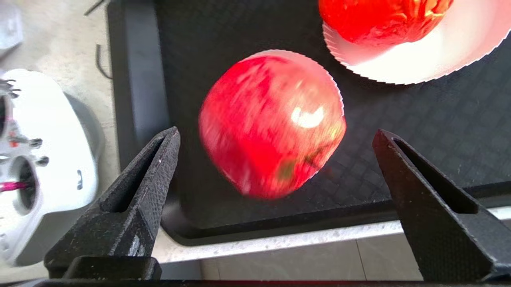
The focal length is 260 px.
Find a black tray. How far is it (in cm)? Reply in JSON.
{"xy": [448, 114], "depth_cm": 15.8}
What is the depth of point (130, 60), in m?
0.240
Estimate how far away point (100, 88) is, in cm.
30.3
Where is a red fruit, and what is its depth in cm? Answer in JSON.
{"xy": [272, 122], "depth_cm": 12.2}
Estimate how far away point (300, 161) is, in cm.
13.0
